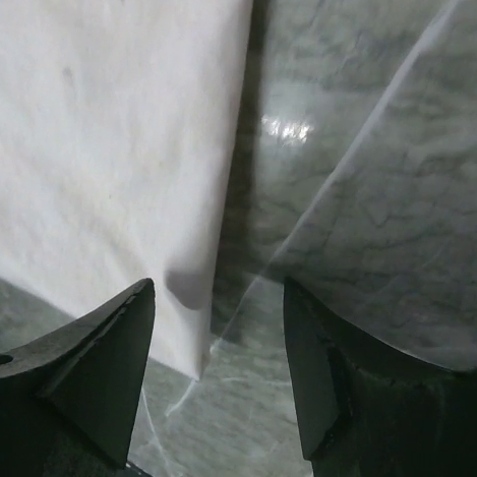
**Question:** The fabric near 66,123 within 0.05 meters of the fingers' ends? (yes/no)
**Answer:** No.

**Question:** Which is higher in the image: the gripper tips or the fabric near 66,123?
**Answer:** The fabric near 66,123.

